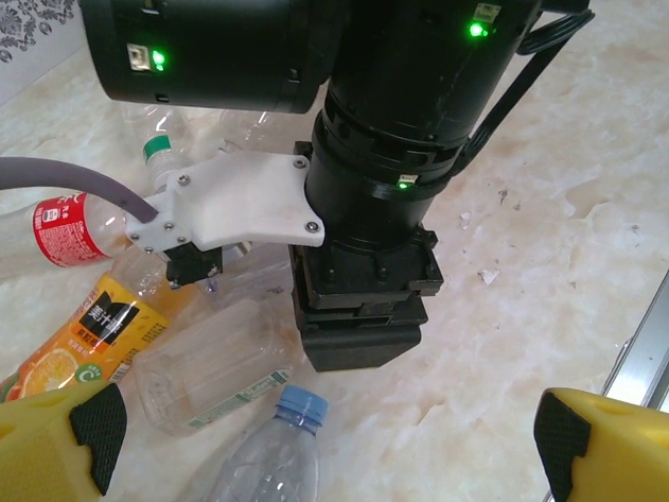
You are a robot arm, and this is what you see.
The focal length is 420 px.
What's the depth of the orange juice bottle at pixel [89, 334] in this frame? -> ~281 millimeters
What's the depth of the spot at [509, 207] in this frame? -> ~352 millimeters
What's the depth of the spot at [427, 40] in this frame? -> ~115 millimeters
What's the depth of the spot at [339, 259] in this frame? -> ~178 millimeters
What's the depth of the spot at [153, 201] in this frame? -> ~163 millimeters
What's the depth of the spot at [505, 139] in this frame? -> ~387 millimeters
